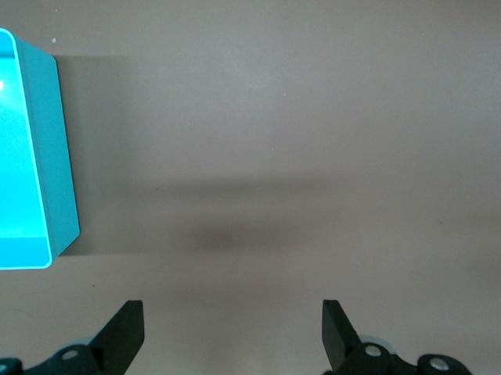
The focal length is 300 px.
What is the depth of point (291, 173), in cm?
53.3
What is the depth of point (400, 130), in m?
0.524
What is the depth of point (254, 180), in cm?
53.3
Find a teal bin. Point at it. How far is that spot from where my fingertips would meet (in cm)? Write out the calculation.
Where the fingertips would meet: pixel (233, 305), depth ~ 16.4 cm
Teal bin: pixel (25, 179), depth ~ 51.3 cm
Ahead = object depth - fingertip depth = 51.3 - 16.4 = 34.9 cm
Right of the fingertips ~ -37.8 cm
Down from the fingertips ~ -8.2 cm
Distance = sqrt(ahead**2 + right**2 + down**2) = sqrt(34.9**2 + (-37.8)**2 + (-8.2)**2) = 52.1 cm
